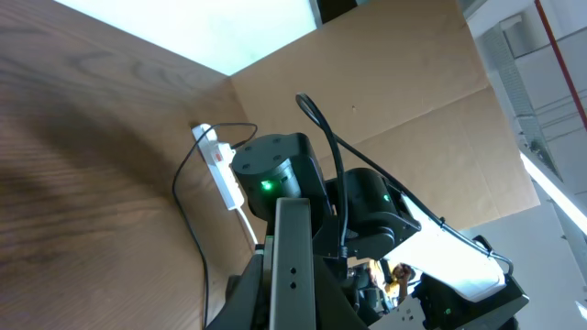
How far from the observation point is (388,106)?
38.76 inches

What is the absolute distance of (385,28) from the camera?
0.960 metres

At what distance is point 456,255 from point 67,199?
1.465 ft

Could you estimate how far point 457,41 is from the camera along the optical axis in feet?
3.016

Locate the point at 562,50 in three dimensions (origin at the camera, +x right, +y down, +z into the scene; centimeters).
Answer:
(226.2, -97.2, 250.3)

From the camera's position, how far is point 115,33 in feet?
1.845

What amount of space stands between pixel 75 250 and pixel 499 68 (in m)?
3.647

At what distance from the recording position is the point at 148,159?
1.654 ft

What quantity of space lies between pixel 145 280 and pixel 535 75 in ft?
11.303

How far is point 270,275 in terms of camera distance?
8.0 centimetres

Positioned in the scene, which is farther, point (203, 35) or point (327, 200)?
point (203, 35)

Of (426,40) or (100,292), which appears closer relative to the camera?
(100,292)

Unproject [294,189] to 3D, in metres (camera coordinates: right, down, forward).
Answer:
(-0.001, 0.020, 0.257)

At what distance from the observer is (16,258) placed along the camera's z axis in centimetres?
27.4

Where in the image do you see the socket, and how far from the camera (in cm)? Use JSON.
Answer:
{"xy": [221, 167], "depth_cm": 68.9}

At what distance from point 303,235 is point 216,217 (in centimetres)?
58.4

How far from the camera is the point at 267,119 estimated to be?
1.084 meters

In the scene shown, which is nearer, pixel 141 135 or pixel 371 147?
pixel 141 135
